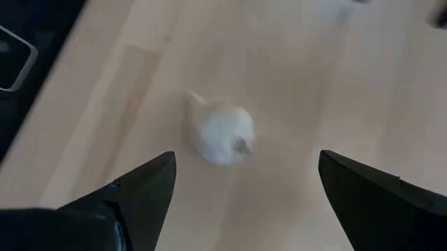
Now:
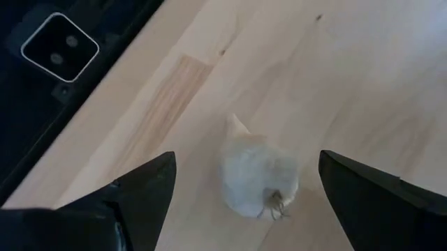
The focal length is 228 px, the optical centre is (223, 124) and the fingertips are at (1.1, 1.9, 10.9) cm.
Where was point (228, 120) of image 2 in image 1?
[188, 98]
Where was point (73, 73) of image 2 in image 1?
[11, 80]
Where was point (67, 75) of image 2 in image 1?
[5, 83]
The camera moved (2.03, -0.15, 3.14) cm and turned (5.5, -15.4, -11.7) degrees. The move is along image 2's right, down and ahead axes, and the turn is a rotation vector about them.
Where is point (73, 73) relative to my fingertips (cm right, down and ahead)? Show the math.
Same point in image 1: (11, 80)
Lens distortion: small
Corrected for the turn = (11, 80) rotated by (-5.5, 15.4, 11.7) degrees = (115, 79)
Disparity in x = 115 - 73 = 42 px
Pixels from centre = 115 - 223 = -108 px
Depth = (focal length * move right - pixels from centre * move ahead) / disparity = (228 * 2.03 - (-108) * 3.14) / 42 = (462.84 - (-339.12)) / 42 = 801.96 / 42 = 19.1 cm
Right of the camera ≈ -12.8 cm
Down from the camera ≈ -4.4 cm
From the fingertips = (right, down, depth) - fingertips = (-12.8, -4.4, 19.1) - (1.1, 1.9, 10.9) = (-13.9, -6.3, 8.2) cm
Between the fingers? no
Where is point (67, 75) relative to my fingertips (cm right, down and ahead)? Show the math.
Same point in image 1: (5, 83)
Lens distortion: small
Corrected for the turn = (5, 83) rotated by (-5.5, 15.4, 11.7) degrees = (110, 81)
Disparity in x = 110 - 67 = 43 px
Pixels from centre = 110 - 223 = -113 px
Depth = (focal length * move right - pixels from centre * move ahead) / disparity = (228 * 2.03 - (-113) * 3.14) / 43 = (462.84 - (-354.82)) / 43 = 817.66 / 43 = 19.0 cm
Right of the camera ≈ -13.2 cm
Down from the camera ≈ -4.2 cm
From the fingertips = (right, down, depth) - fingertips = (-13.2, -4.2, 19.0) - (1.1, 1.9, 10.9) = (-14.3, -6.1, 8.1) cm
Between the fingers? no
